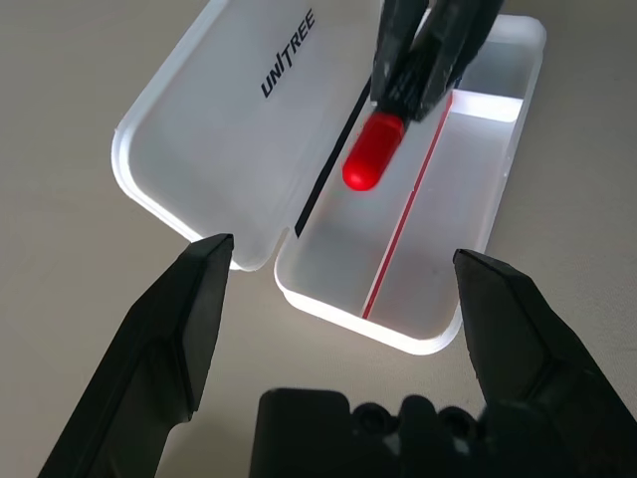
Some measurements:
1. Is point (397, 308) more remote from the camera than point (43, 40)?
No.
2. Is point (141, 137) more remote from the camera than point (142, 224)?
No.
3. Is point (630, 346) more remote from the camera than point (145, 345)?
Yes.
